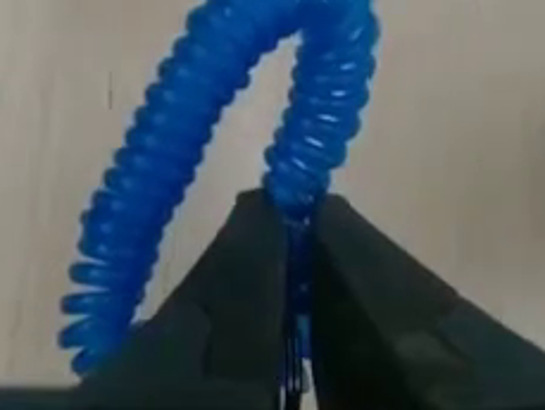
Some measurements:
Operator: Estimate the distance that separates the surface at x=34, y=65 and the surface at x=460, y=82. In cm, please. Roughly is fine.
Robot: 9 cm.
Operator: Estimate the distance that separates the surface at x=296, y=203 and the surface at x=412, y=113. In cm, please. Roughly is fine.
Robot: 8 cm.
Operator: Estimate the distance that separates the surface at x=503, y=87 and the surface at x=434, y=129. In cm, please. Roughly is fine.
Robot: 2 cm.
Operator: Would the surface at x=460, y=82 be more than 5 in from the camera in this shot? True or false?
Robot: True.
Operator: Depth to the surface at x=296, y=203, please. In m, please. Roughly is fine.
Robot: 0.10 m.
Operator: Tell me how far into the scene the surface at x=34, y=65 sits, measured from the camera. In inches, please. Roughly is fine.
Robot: 6 in.
